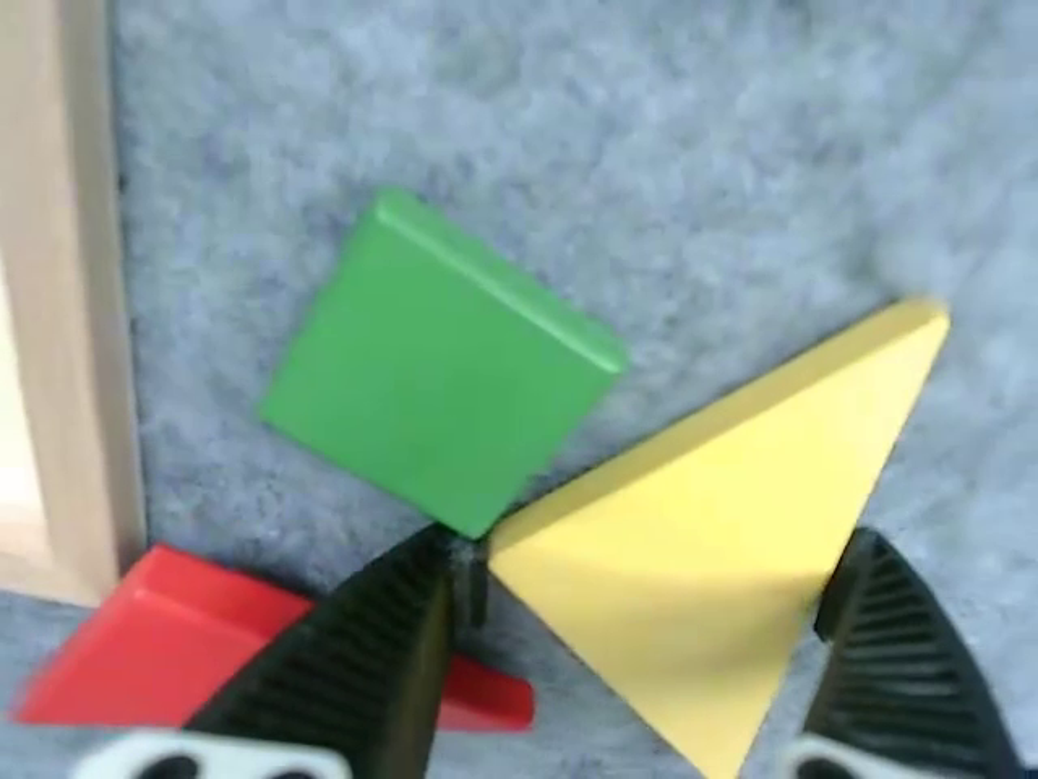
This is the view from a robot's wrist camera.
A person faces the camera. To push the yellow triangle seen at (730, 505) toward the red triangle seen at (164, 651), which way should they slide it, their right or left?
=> right
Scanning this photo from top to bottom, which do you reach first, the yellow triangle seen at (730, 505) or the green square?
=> the green square
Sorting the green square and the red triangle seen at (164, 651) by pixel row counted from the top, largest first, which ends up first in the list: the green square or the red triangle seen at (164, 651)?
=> the red triangle
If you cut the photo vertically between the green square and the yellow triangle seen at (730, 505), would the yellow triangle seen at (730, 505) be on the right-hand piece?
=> yes
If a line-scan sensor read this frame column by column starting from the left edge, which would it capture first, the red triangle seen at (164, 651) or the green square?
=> the red triangle
